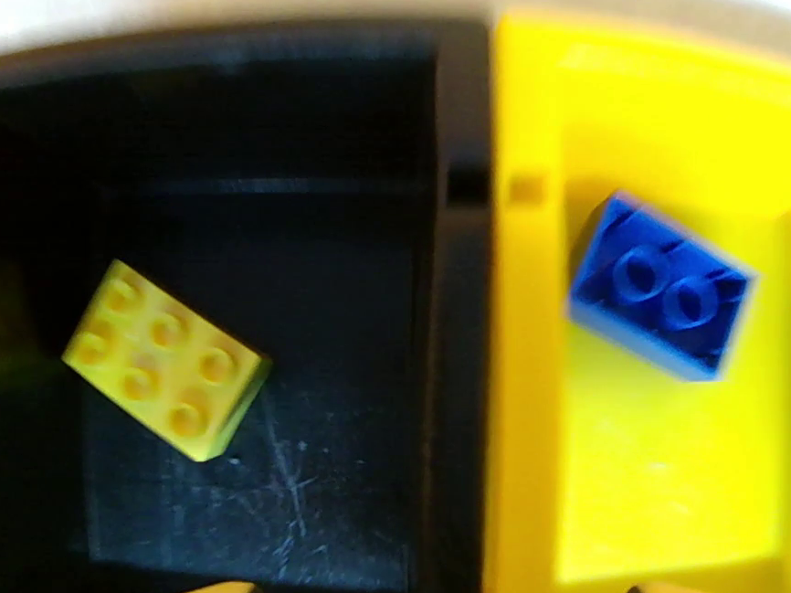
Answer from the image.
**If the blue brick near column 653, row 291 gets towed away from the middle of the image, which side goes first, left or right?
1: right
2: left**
1

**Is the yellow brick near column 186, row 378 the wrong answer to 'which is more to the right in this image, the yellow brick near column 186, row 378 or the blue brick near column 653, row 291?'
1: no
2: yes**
2

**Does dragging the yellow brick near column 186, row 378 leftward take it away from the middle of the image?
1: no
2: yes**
2

